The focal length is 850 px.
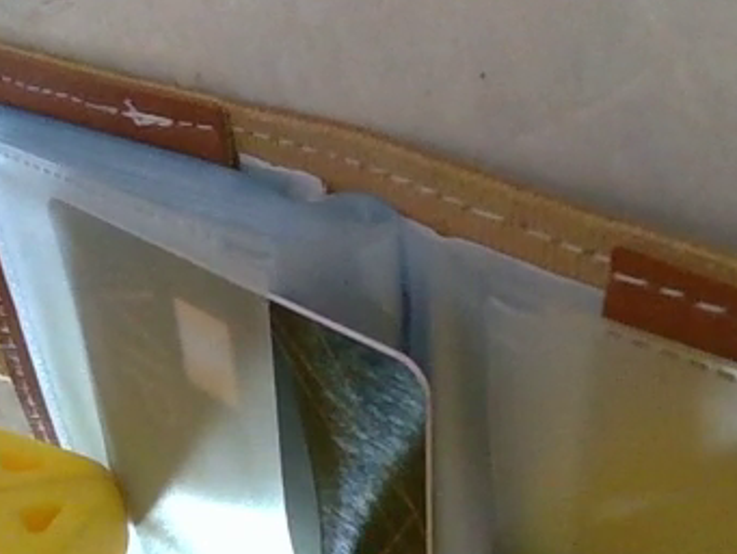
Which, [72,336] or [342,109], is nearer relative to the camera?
[342,109]

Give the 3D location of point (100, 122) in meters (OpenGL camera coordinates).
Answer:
(-0.031, 0.018, -0.099)

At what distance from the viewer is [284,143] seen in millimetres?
85

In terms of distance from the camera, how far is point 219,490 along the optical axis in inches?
4.13

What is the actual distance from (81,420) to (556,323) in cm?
7.8

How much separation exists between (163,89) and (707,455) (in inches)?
2.59

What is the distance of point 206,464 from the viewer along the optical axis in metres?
0.10

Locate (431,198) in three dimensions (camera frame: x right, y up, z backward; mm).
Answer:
(6, 7, -77)

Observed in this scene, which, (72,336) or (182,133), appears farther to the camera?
(72,336)

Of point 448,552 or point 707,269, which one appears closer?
point 707,269

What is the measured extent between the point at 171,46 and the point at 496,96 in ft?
0.13

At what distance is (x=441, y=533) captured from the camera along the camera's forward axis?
88 millimetres

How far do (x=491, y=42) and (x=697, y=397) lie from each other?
3.3 cm

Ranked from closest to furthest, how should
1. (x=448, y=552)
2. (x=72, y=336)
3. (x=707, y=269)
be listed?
(x=707, y=269), (x=448, y=552), (x=72, y=336)

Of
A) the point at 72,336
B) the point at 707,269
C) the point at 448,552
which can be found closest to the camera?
the point at 707,269

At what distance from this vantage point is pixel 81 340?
0.367ft

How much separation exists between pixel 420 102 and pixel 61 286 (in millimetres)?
58

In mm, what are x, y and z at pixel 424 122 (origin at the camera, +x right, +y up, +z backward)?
(5, 14, -76)

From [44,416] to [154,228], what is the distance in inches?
2.55

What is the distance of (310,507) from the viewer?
94mm

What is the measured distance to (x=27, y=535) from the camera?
4.16 inches

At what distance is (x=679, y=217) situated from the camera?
2.57 inches

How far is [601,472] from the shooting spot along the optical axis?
0.247 feet
